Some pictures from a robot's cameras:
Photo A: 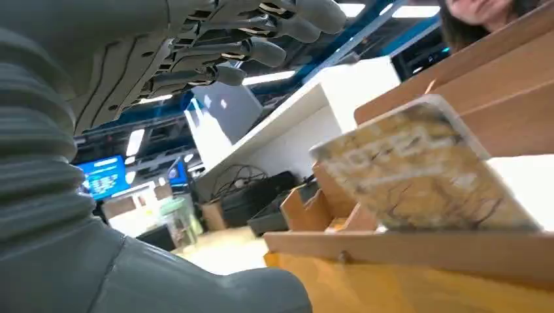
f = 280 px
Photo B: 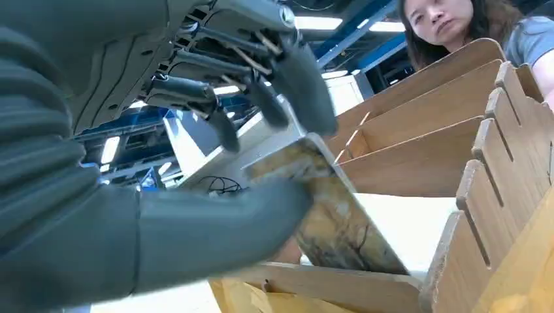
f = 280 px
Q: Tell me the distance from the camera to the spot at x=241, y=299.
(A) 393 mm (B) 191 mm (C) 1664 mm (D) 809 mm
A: (B)
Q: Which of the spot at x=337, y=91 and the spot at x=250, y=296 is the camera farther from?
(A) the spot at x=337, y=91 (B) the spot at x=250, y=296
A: (A)
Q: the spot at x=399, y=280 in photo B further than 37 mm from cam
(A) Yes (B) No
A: (A)
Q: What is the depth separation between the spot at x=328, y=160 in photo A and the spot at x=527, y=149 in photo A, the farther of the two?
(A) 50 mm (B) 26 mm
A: (B)
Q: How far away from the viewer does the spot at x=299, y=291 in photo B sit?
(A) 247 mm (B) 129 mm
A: (B)
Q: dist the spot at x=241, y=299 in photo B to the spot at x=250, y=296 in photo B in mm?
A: 17 mm
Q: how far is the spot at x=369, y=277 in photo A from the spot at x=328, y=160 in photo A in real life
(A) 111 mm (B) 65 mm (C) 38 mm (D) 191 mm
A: (B)
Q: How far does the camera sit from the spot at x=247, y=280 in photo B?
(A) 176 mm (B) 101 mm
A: (A)
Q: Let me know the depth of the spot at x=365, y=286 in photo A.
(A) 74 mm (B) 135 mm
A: (B)
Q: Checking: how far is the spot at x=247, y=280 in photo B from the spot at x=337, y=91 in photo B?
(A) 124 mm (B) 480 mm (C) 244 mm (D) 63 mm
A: (B)
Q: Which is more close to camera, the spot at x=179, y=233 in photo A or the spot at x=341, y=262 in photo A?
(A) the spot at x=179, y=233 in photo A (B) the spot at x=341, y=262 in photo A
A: (B)
